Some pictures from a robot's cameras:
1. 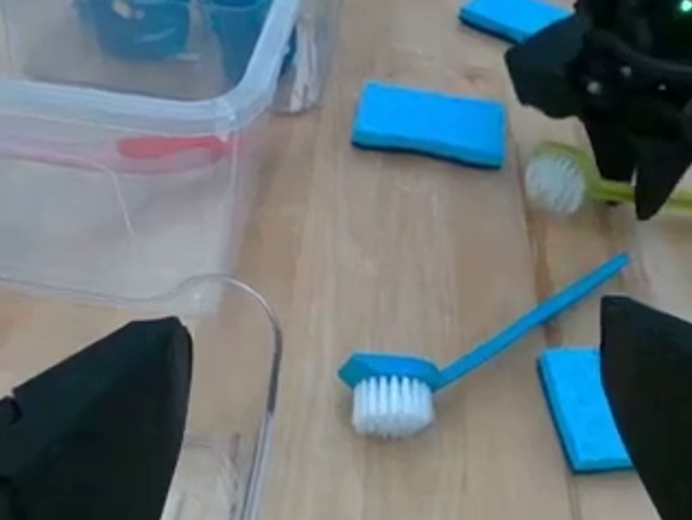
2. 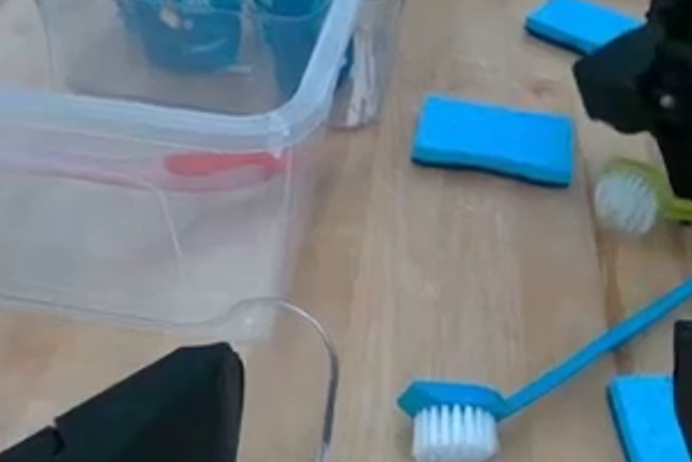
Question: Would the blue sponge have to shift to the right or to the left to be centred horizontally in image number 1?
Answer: left

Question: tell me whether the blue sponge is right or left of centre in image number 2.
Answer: right

